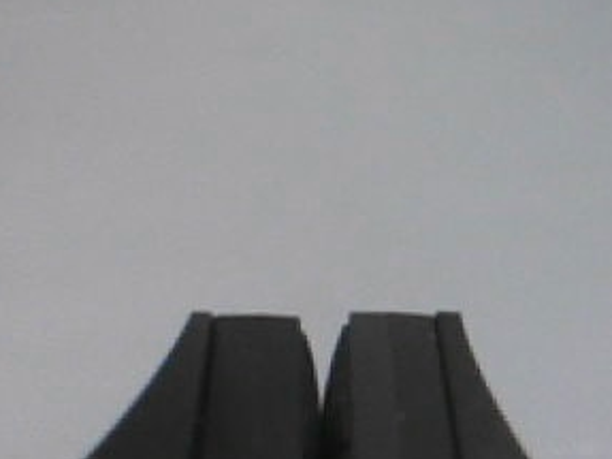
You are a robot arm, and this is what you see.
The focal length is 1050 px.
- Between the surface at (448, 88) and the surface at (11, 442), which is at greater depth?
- The surface at (448, 88)
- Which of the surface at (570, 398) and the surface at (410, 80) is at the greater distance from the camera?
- The surface at (410, 80)
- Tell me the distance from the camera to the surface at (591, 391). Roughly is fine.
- About 1.3 meters
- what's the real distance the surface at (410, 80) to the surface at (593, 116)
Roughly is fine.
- About 0.3 meters
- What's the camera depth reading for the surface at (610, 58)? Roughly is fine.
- About 1.8 meters
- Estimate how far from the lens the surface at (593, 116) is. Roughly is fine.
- About 1.7 meters
